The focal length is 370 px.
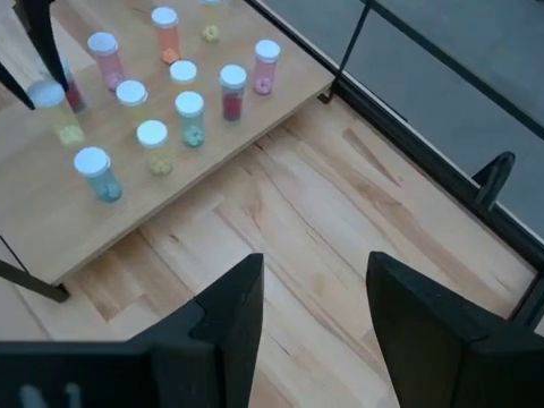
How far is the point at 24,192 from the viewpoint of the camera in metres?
0.360

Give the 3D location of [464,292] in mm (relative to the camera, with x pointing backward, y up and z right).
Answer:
(-424, -105, 227)

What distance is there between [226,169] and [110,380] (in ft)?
1.386

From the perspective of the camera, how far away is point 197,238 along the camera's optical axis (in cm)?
41.0

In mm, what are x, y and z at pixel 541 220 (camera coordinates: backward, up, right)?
(-1471, -68, 1115)

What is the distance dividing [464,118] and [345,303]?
5.224 ft

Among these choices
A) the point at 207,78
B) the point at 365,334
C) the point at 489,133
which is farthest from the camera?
the point at 489,133

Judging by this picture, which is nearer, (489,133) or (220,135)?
(220,135)

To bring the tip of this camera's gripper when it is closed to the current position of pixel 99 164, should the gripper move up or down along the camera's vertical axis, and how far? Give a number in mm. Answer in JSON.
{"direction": "up", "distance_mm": 52}

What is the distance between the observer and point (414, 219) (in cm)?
45.8

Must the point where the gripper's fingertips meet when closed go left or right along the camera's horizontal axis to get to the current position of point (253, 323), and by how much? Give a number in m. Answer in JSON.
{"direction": "left", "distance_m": 0.019}

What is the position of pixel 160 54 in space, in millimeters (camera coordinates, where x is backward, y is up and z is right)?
(-459, 186, -139)

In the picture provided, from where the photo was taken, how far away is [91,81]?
16.85 inches

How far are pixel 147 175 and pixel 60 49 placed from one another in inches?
10.29

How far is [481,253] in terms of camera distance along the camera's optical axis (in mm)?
449

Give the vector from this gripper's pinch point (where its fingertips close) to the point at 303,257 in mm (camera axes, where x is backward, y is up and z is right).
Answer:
(-308, -42, 22)

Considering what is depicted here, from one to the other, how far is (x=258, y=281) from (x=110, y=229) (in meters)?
0.306

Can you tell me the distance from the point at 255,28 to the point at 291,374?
434 millimetres

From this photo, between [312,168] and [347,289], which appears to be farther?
[312,168]

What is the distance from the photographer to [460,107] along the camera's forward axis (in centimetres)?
170.1

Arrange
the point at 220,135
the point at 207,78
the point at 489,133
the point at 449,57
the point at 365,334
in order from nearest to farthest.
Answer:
1. the point at 365,334
2. the point at 220,135
3. the point at 207,78
4. the point at 489,133
5. the point at 449,57

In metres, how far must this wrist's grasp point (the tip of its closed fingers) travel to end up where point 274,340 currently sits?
0.292

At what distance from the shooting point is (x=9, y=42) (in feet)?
1.612

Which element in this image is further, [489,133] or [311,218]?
[489,133]

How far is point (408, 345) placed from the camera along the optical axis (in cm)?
7.6

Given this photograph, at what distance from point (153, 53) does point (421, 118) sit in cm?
145.5

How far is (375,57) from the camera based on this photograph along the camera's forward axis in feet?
5.833
